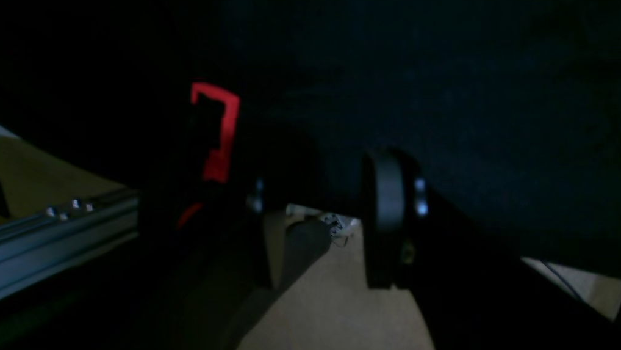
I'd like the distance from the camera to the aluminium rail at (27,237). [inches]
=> 15.2 inches
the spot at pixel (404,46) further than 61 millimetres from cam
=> Yes
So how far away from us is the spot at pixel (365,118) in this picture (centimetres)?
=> 15.5 centimetres
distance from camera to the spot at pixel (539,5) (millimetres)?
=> 110 millimetres
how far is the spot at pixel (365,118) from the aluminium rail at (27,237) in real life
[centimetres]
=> 42.4 centimetres
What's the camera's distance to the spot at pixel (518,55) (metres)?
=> 0.117 metres
